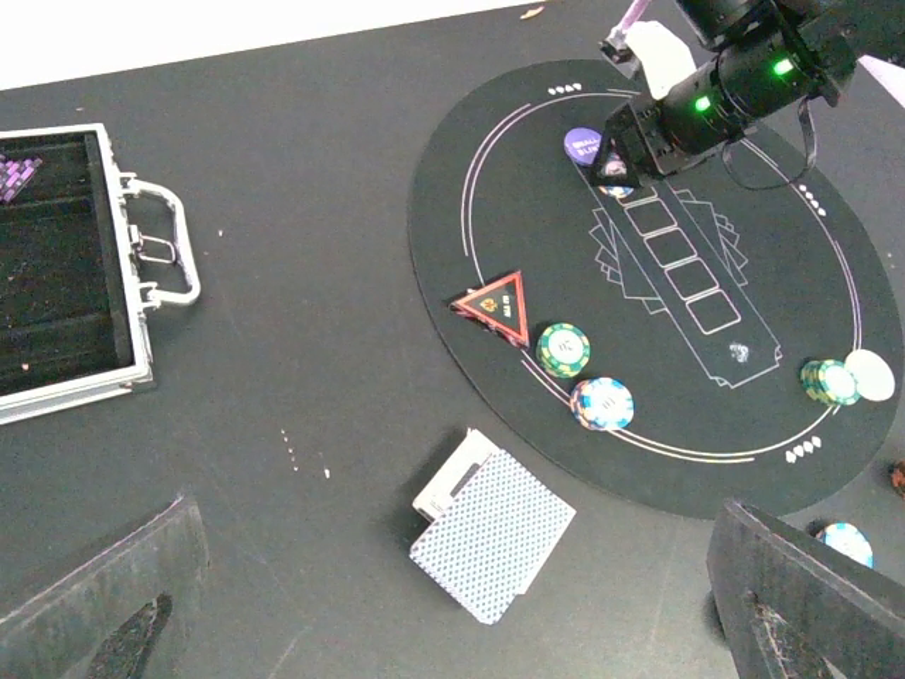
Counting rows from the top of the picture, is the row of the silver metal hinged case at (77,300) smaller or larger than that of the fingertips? Smaller
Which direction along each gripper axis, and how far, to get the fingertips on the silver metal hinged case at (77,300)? 26.1 cm left, 6.4 cm down, 27.4 cm forward
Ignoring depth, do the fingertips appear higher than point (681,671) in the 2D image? Yes
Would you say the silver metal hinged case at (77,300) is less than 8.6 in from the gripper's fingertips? No
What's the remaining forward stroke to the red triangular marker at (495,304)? 33.5 cm
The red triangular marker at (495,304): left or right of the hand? Right
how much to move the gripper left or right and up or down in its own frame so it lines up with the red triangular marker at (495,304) 2.7 cm right, 9.0 cm down
